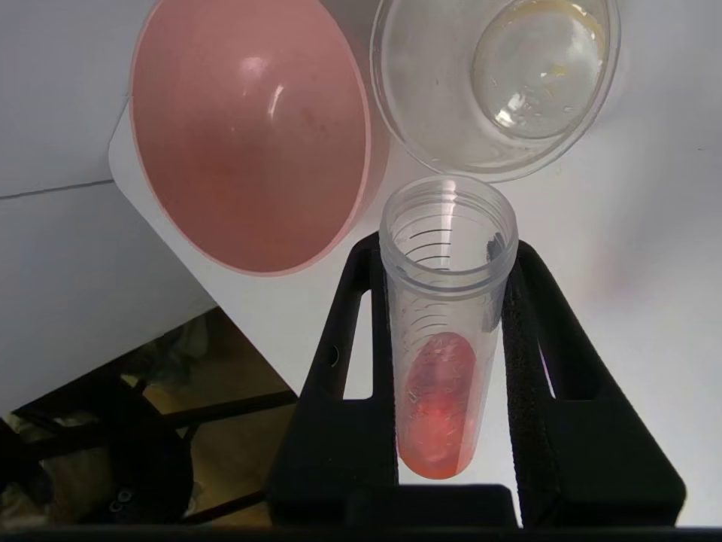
[INFO] range delta the spot at pixel (90, 362) minus the spot at pixel (572, 233): 0.463 meters.
[INFO] less depth (the spot at pixel (195, 199) vs the spot at pixel (122, 68)): The spot at pixel (195, 199).
[INFO] estimated depth of the spot at pixel (672, 418): 0.257 meters.
[INFO] sensor-to-spot at pixel (687, 412) distance: 0.252 meters.
